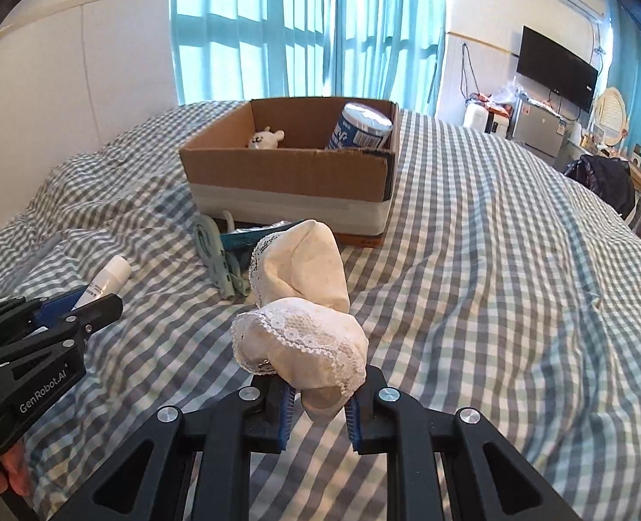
1. Depth to point column 107, row 283, please. Tell me briefly.
Its depth is about 15.7 cm.
2. Is point column 344, row 227 less than 10 cm from the camera? Answer yes or no.
no
3. Let me know whether point column 236, row 128 is farther from the camera than 10 cm. Answer yes or no.
yes
4. Estimate the distance from the camera to point column 383, row 301. Tell me briefly.
Roughly 22.5 cm.
5. What distance separates point column 383, row 301 from point column 107, row 283? Tell me briefly.
The distance is about 22.7 cm.
6. point column 299, row 51 vs point column 309, row 270, which is further away
Tell me briefly.
Point column 299, row 51 is more distant.
7. If I drew a straight line from point column 299, row 51 to point column 466, row 79, how long would it be? Tell me briefly.
approx 124.4 cm
8. Camera-to-point column 466, row 79 range? Tell me briefly.
It's roughly 148.8 cm from the lens.
